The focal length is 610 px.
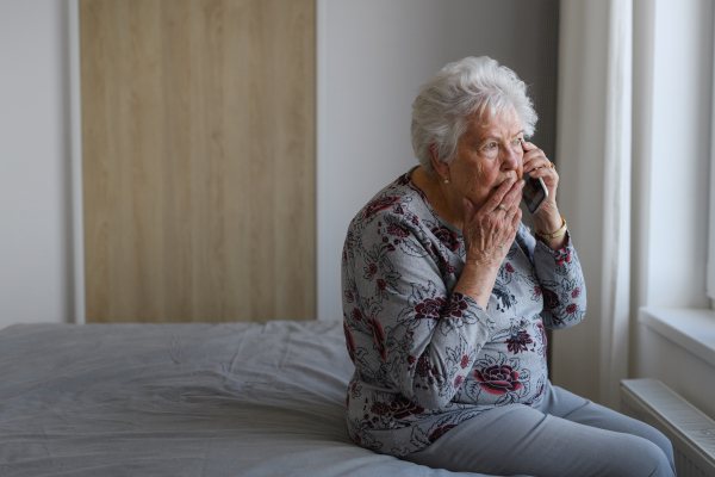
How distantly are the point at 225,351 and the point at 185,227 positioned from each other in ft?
4.70

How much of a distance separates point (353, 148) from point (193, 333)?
4.97 ft

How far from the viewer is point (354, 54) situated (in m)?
3.16

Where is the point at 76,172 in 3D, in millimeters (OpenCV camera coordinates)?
(-1414, -333, 3078)

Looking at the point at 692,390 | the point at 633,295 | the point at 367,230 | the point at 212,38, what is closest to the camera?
the point at 367,230

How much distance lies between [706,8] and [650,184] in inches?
23.0

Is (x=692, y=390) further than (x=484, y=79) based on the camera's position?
Yes

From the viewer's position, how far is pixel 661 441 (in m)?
1.30

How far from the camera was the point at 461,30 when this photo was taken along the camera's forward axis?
10.3 ft

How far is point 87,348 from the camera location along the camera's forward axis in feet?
6.05

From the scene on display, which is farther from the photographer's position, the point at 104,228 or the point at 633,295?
the point at 104,228

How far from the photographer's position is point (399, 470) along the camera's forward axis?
1.08 meters

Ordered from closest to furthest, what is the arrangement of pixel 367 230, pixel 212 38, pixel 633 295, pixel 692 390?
pixel 367 230 < pixel 692 390 < pixel 633 295 < pixel 212 38

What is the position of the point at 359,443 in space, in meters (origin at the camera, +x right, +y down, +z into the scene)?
(0.00, 0.42, 1.25)

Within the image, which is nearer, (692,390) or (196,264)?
(692,390)

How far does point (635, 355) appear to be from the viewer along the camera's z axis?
2082 mm

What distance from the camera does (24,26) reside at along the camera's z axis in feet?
10.1

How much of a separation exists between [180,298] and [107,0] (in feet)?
5.03

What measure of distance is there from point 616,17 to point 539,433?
153 centimetres

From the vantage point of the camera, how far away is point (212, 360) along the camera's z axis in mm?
1777

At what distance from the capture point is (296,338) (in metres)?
1.98

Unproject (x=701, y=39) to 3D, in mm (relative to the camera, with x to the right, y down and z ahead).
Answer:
(1103, -636, 1959)

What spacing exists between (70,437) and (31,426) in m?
0.13
